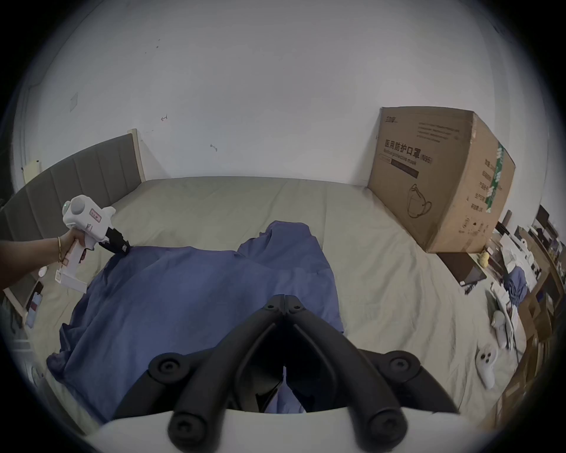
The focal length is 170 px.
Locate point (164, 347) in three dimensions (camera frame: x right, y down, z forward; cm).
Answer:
(-19.1, 19.6, 17.9)

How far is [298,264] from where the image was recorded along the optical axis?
0.364 meters

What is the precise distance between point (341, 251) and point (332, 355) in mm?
394

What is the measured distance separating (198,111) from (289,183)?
661 mm

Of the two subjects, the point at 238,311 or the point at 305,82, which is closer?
the point at 238,311

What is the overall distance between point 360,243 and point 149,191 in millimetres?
1024

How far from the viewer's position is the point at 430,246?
1.391ft

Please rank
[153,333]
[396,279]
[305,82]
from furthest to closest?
1. [305,82]
2. [396,279]
3. [153,333]

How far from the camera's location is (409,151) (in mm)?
523

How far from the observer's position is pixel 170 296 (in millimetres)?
258

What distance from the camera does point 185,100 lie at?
658 millimetres

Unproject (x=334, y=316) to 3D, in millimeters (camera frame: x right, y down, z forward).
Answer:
(92, 160, 261)

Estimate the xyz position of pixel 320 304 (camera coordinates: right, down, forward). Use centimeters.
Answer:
(6.9, 14.3, 28.1)

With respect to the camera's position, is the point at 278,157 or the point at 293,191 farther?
the point at 278,157

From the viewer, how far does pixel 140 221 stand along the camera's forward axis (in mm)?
477

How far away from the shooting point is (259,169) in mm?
905

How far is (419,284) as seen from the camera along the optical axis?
12.62 inches

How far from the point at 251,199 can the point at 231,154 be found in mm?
399

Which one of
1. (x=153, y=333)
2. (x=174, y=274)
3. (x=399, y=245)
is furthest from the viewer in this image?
(x=399, y=245)

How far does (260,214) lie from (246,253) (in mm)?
191

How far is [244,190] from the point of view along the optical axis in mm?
718

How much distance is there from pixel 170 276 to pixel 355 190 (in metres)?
0.880
